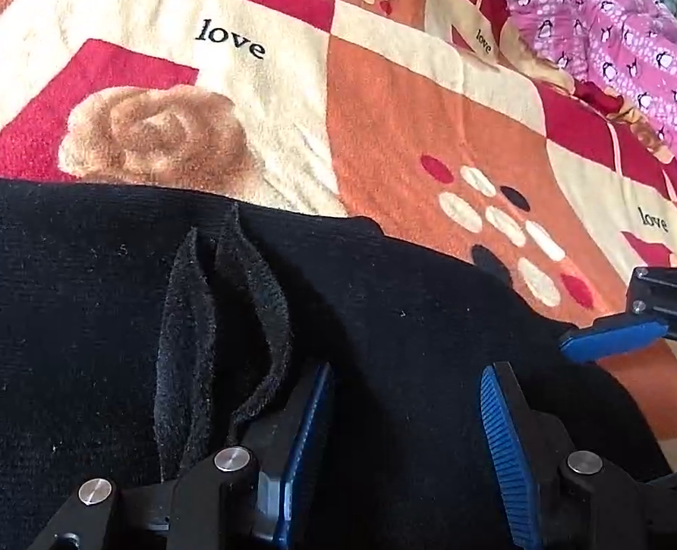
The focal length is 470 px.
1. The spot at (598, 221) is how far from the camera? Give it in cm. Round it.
41 centimeters
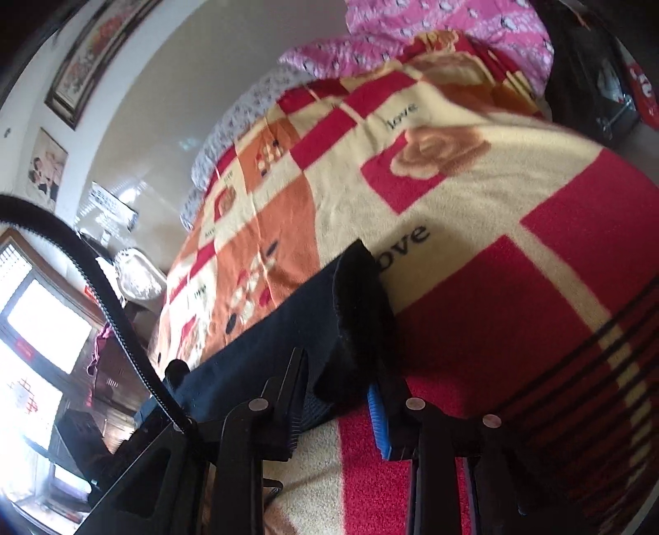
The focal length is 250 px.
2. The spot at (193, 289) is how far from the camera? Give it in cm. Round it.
54 centimeters
